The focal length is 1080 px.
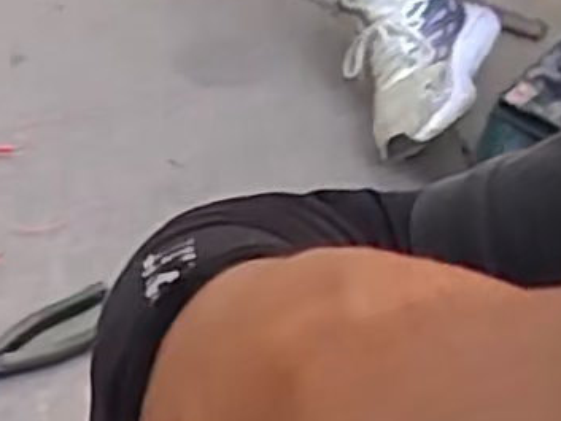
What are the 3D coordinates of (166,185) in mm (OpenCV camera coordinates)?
(-117, -26, 1103)

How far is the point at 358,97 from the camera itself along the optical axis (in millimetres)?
1179

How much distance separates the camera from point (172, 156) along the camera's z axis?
1119 millimetres

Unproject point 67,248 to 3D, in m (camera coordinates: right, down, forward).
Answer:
(-0.201, 0.036, 1.013)

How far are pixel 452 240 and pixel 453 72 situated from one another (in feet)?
2.824

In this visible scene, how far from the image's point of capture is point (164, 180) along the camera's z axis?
110.2 centimetres

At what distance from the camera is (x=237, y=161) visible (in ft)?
3.703

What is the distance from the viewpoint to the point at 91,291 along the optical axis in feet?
3.133

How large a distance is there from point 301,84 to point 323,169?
11.0 centimetres

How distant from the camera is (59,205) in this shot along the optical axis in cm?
104.7

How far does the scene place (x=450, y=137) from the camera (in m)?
1.110

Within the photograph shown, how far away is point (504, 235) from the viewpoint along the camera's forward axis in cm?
29.0

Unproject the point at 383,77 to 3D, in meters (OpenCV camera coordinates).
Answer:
(0.103, -0.136, 1.125)

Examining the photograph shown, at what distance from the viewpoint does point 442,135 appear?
1104 mm

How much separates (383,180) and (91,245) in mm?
316

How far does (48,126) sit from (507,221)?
0.880 meters

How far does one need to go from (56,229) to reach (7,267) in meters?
0.067

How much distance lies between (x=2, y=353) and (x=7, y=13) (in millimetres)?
485
